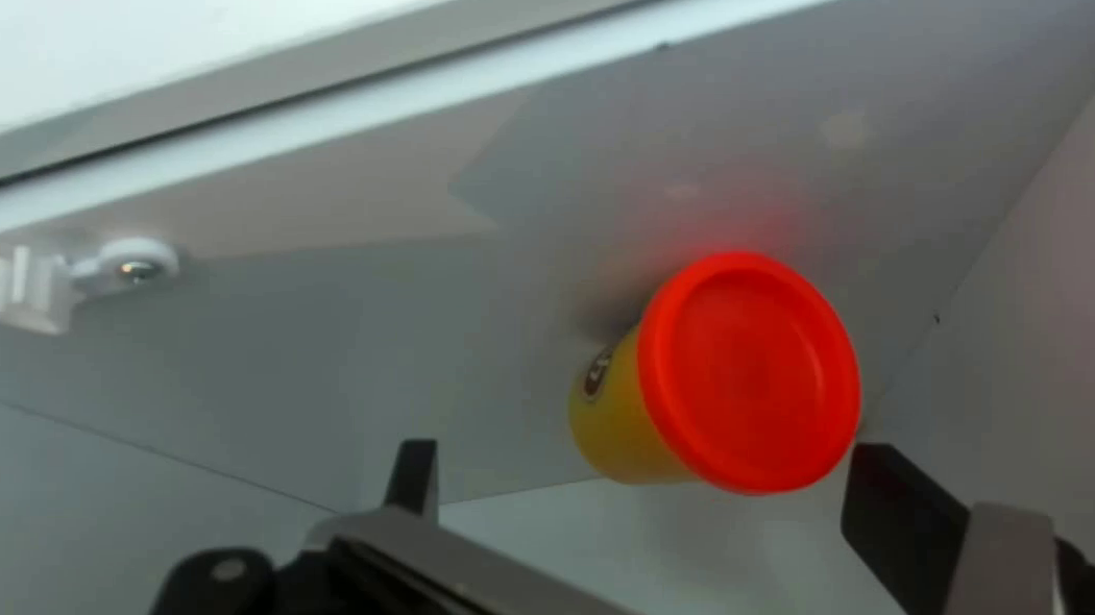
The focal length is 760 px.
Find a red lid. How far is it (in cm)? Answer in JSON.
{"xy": [753, 372], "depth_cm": 16.6}
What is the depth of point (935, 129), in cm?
13.1
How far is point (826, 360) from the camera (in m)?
0.168
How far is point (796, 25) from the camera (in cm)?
10.5
